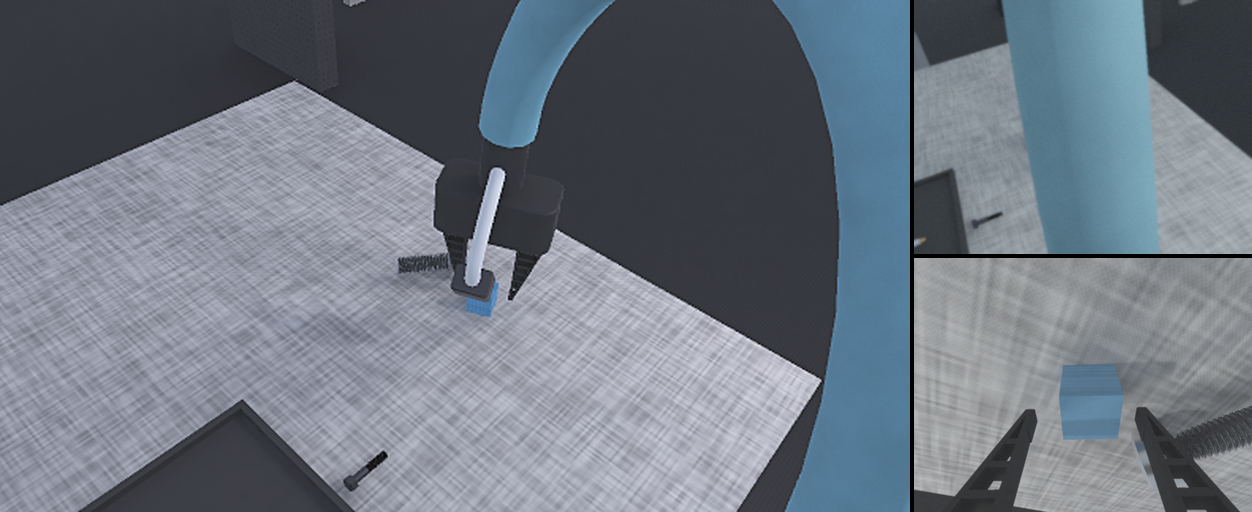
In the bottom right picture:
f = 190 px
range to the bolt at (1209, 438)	10 cm
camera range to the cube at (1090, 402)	8 cm
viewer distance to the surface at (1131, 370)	11 cm
